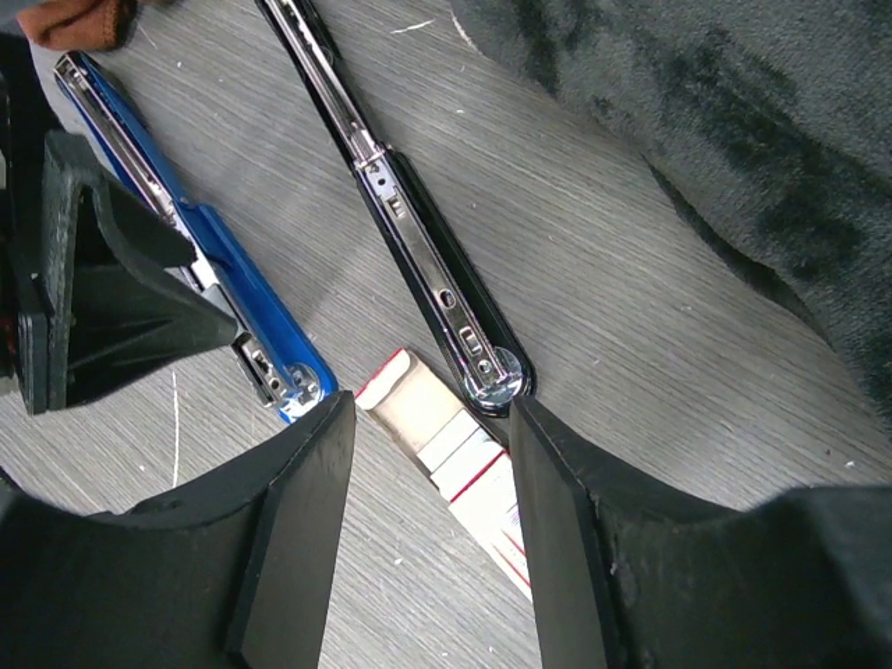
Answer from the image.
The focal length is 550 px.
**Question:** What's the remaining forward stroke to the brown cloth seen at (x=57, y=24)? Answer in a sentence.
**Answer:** Moving straight along its axis, the tool tip reaches the level of the brown cloth seen at (x=57, y=24) after 0.293 metres.

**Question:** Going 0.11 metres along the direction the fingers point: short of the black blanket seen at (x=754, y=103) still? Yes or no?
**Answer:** No.

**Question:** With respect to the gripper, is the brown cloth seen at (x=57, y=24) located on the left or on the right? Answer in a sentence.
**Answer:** From the hand's current position, the brown cloth seen at (x=57, y=24) is to the left.

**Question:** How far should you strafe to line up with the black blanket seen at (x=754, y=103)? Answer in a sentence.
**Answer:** With respect to the gripper tips, the lateral displacement of the black blanket seen at (x=754, y=103) is 0.086 metres right.

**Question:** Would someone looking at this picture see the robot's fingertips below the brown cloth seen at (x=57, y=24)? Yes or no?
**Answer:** Yes.

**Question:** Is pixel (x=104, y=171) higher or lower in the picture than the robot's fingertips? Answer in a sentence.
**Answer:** In the picture, pixel (x=104, y=171) appears higher than the robot's fingertips.

